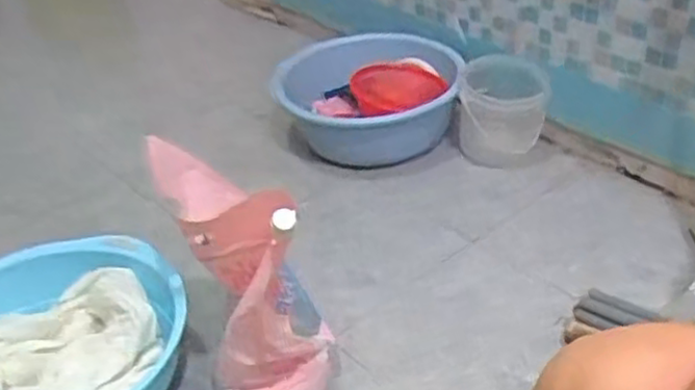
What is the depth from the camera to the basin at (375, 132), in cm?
142.5
